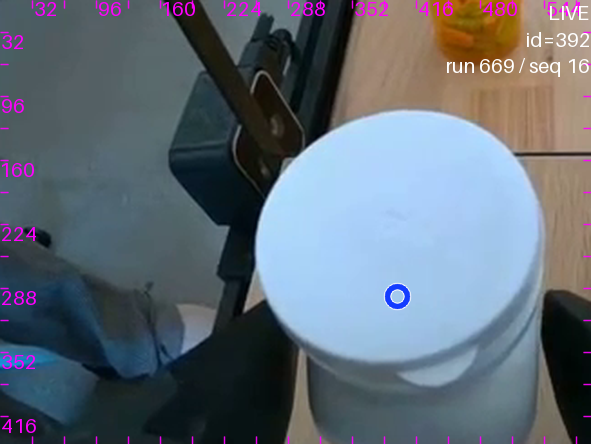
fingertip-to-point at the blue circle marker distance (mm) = 40
